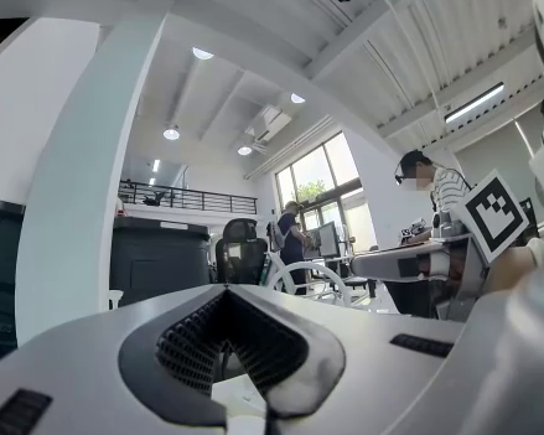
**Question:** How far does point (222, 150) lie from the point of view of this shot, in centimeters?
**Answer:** 737.1 centimeters

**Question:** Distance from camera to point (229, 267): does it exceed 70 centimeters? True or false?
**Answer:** true

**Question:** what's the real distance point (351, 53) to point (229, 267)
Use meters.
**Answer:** 2.117 meters

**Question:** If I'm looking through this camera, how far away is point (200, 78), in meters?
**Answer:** 4.296 meters

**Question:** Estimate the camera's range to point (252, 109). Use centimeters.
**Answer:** 579.2 centimeters

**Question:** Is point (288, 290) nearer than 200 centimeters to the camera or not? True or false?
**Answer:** true

